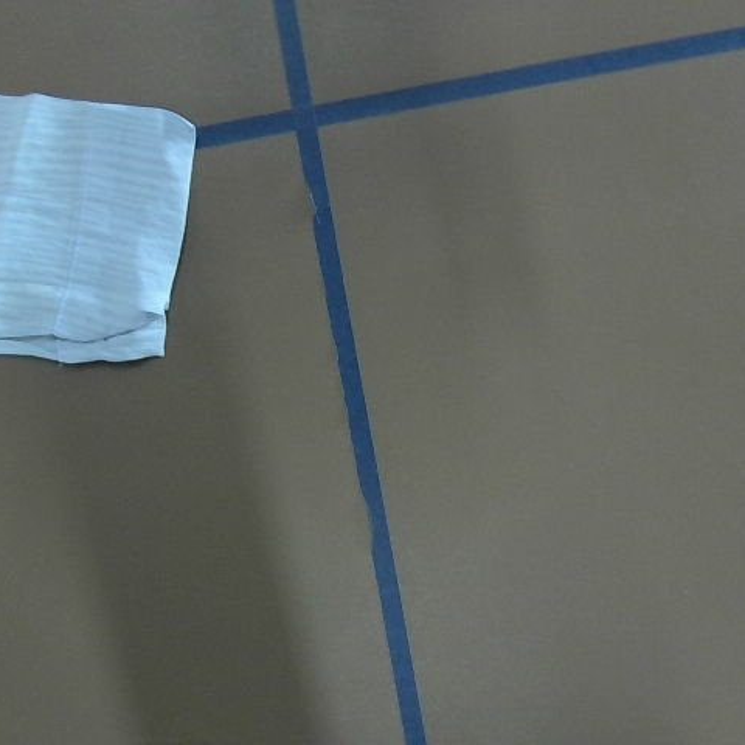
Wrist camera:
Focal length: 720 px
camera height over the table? 0.343m
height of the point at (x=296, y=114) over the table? 0.000m
